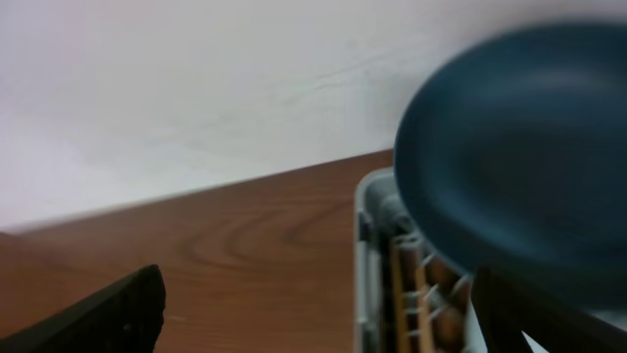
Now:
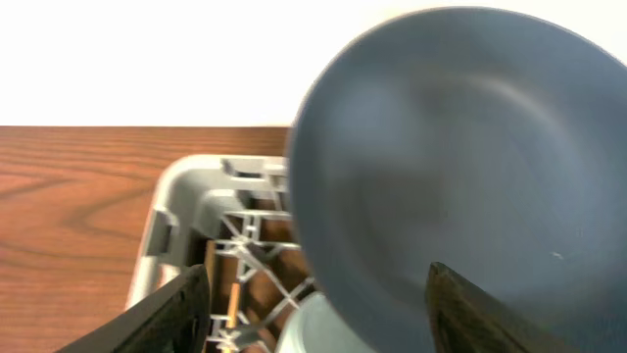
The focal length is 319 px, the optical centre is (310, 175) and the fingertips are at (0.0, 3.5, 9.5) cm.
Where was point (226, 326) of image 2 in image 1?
[419, 300]
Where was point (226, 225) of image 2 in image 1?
[399, 225]
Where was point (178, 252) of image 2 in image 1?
[375, 242]
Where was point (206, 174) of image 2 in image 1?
[384, 182]
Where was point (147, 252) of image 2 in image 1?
[360, 238]
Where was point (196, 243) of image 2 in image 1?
[382, 238]
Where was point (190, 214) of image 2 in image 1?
[376, 215]
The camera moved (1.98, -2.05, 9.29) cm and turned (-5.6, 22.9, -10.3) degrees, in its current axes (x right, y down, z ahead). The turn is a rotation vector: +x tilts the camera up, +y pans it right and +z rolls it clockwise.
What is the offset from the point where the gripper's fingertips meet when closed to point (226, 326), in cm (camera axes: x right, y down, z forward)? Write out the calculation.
Same point in image 1: (419, 300)
Lens distortion: small
Without the rotation = (419, 300) rotated by (5.6, -22.9, 10.3) degrees = (267, 266)
Parallax in y = 266 - 326 = -60 px
Pixels from centre = 266 - 175 = 91 px
Depth = (focal length · move down - pixels from centre · move ahead) / parallax = (319 · (-2.05) - 91 · 9.29) / (-60) = (-653.95 - 845.39) / (-60) = -1499.34 / (-60) = 25.0 cm
Right of the camera = (x - centre x) · depth / focal length = (226 - 310) · 25.0 / 319 = -6.6 cm
Down from the camera = (y - centre y) · depth / focal length = (326 - 175) · 25.0 / 319 = 11.8 cm
From the fingertips = (right, down, depth) - fingertips = (-6.6, 11.8, 25.0) - (0.0, 3.5, 9.5) = (-6.6, 8.3, 15.5) cm
Would closing now pinch that exact spot? no
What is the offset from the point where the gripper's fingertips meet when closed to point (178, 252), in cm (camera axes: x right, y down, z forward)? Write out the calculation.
Same point in image 1: (375, 242)
Lens distortion: small
Without the rotation = (375, 242) rotated by (5.6, -22.9, 10.3) degrees = (236, 209)
Parallax in x = 236 - 178 = 58 px
Pixels from centre = 236 - 310 = -74 px
Depth = (focal length · move right - pixels from centre · move ahead) / parallax = (319 · 1.98 - (-74) · 9.29) / 58 = (631.62 - (-687.46)) / 58 = 1319.08 / 58 = 22.7 cm
Right of the camera = (x - centre x) · depth / focal length = (178 - 310) · 22.7 / 319 = -9.4 cm
Down from the camera = (y - centre y) · depth / focal length = (252 - 175) · 22.7 / 319 = 5.5 cm
From the fingertips = (right, down, depth) - fingertips = (-9.4, 5.5, 22.7) - (0.0, 3.5, 9.5) = (-9.4, 2.0, 13.2) cm
Would closing now pinch that exact spot? no
